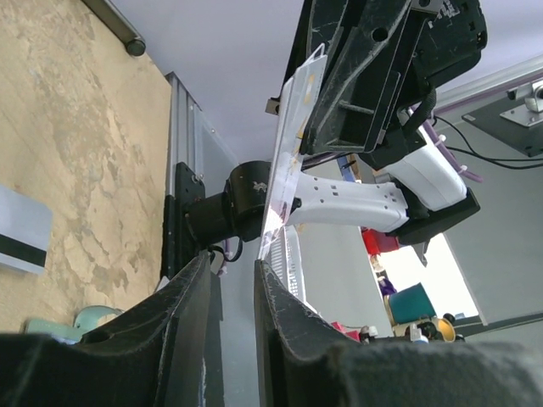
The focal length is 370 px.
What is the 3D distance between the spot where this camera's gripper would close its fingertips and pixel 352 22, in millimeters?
147

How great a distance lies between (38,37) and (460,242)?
2.940m

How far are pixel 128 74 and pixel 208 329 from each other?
1.182 ft

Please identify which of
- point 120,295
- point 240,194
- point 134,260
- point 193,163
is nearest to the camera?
point 120,295

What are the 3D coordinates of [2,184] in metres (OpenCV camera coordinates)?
(-0.198, -0.014, 0.254)

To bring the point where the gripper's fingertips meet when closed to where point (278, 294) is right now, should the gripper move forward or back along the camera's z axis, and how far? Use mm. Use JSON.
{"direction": "back", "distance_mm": 46}

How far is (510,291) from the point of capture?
2548 millimetres

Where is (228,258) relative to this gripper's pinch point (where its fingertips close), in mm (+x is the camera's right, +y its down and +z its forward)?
(-48, 56, 393)

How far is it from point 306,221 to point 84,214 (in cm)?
26.8

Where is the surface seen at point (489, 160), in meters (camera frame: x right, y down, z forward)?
(0.385, -0.076, 0.665)

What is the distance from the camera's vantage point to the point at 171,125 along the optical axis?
57.0cm

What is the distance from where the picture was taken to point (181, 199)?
0.496 metres

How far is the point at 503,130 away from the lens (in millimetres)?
779

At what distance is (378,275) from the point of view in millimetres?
2833

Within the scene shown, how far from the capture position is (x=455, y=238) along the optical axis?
109.43 inches

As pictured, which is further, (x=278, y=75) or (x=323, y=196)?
(x=278, y=75)

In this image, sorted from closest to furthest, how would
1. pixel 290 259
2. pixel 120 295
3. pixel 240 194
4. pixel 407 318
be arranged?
pixel 120 295, pixel 240 194, pixel 290 259, pixel 407 318

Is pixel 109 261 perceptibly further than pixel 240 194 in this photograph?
No

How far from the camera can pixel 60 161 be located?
31.8 cm

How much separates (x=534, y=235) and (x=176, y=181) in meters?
2.921

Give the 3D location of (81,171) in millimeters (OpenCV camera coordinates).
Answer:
(-184, -31, 339)

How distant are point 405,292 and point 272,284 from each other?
8.940 ft

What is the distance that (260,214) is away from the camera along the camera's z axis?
426mm

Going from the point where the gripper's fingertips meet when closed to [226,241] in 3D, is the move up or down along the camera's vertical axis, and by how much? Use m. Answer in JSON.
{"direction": "down", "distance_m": 0.028}

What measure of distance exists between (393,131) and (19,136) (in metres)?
0.314

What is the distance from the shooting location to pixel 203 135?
0.681 m
